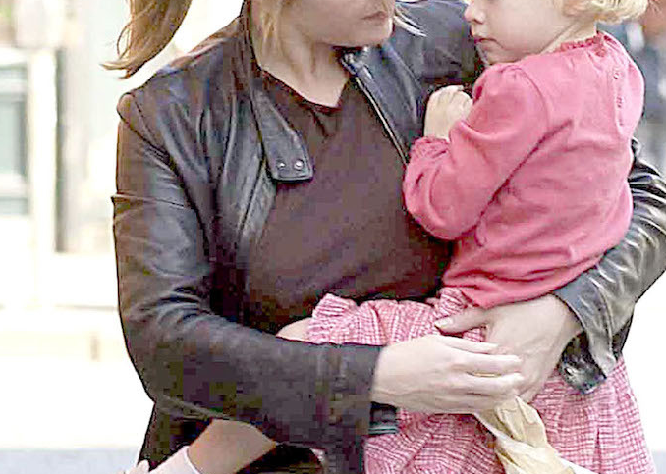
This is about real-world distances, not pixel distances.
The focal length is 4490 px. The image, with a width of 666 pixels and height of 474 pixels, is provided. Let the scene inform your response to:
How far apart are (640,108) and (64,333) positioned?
40.4 ft

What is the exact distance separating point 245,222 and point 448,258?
32 centimetres

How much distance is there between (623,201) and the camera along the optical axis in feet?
19.5

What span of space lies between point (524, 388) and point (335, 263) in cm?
32

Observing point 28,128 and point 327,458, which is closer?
point 327,458

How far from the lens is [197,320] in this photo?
558 centimetres

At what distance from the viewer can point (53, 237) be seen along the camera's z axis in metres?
23.5

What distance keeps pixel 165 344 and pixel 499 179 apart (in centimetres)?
47

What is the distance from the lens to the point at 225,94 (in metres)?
5.91

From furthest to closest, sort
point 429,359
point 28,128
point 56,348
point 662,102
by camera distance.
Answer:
point 662,102, point 28,128, point 56,348, point 429,359

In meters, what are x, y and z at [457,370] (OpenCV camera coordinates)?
(0.15, 0.16, 5.42)

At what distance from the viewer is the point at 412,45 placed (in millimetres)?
6151

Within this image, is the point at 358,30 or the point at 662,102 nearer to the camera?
the point at 358,30

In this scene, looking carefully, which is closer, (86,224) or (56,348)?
(56,348)

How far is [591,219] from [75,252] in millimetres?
17442

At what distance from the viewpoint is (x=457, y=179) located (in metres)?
5.59

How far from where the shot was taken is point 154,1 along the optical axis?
19.7 feet

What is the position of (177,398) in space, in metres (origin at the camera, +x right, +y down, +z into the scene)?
(-0.20, 0.20, 5.62)

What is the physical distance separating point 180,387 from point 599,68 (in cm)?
68

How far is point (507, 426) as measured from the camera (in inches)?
222

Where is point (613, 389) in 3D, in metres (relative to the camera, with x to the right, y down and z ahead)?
(0.37, 0.20, 5.97)

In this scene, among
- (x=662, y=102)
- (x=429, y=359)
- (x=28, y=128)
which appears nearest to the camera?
(x=429, y=359)

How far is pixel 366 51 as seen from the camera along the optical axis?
6034 millimetres
